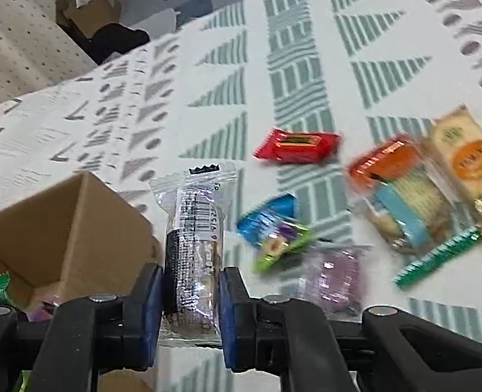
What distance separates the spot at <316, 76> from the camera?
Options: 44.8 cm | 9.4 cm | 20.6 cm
44.8 cm
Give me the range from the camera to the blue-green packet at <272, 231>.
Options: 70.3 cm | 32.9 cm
32.9 cm
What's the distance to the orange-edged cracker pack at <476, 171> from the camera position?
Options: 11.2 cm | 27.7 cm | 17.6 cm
27.7 cm
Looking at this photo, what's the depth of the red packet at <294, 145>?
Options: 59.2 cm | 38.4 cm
38.4 cm
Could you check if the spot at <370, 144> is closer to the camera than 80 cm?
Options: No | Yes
Yes
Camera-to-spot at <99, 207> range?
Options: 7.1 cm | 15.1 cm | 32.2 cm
32.2 cm
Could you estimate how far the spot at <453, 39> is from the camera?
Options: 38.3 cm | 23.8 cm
38.3 cm
